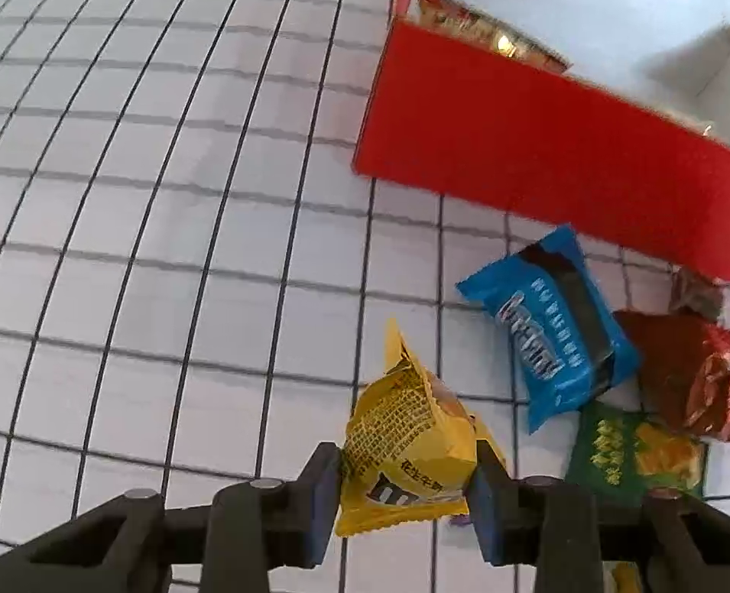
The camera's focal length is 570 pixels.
Input: Does point (444,543) lie farther from the camera than the yellow candy bag at (408,448)? (Y/N)
Output: Y.
Input: I want to know how far point (552,21) is from the camera. (in m)
Output: Looks like 0.395 m.
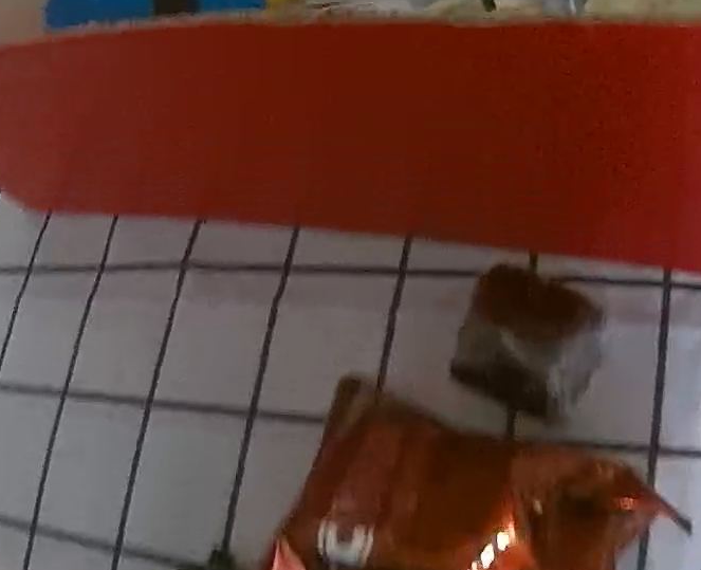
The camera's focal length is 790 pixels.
Input: Does point (692,70) lie farther from the camera than the dark snack at (529,339)? (Y/N)
Output: N.
Input: I want to know how far the red box at (370,139) is from the camera. (in m)
Output: Looks like 0.176 m.
